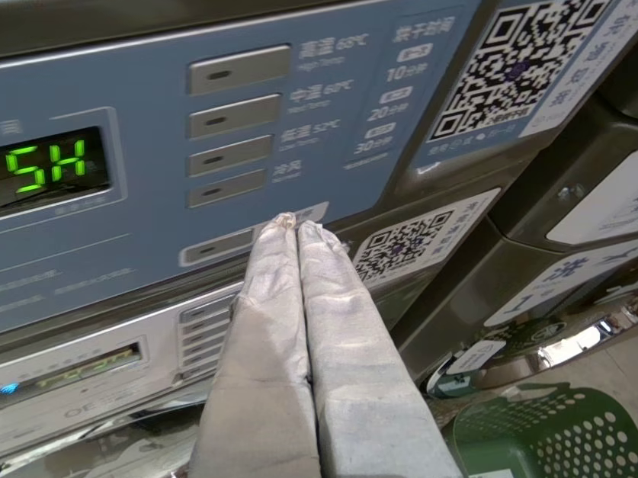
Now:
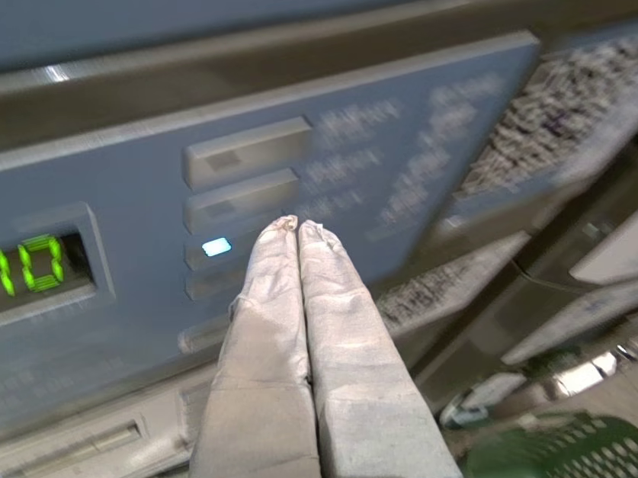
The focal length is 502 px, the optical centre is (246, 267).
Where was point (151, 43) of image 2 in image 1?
out of view
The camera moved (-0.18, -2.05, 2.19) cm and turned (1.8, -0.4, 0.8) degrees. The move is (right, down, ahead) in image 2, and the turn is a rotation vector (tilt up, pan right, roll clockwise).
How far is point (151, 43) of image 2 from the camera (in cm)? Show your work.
Same point in image 1: out of view, so can't triangulate
Estimated depth: about 8.9 cm
